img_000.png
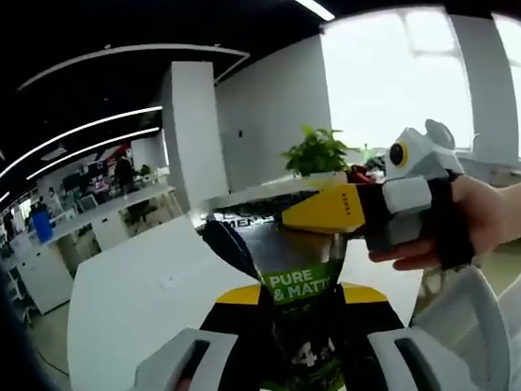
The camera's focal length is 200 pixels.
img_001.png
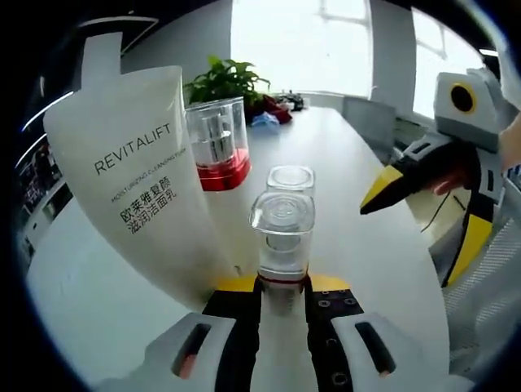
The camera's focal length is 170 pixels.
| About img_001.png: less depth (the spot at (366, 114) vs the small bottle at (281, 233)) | small bottle at (281, 233) |
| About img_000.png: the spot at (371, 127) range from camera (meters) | 1.91 |
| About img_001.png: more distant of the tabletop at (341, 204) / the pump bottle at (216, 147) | tabletop |
